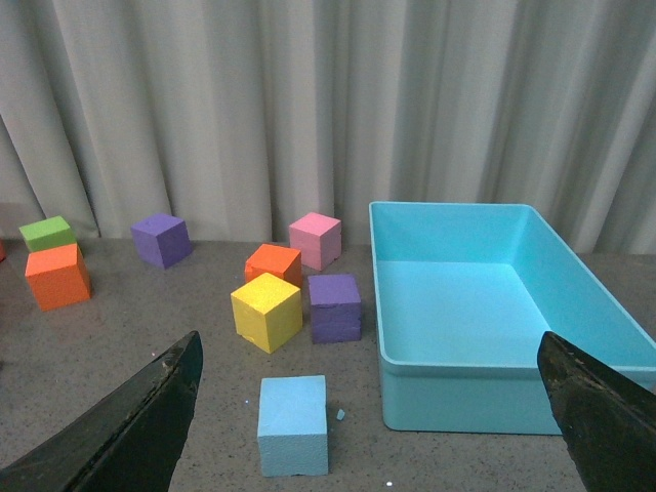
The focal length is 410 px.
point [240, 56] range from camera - 57 cm
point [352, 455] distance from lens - 37 cm
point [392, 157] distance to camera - 64 cm
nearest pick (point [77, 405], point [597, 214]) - point [77, 405]
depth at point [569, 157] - 64 cm
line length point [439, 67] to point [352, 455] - 54 cm
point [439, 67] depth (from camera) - 61 cm
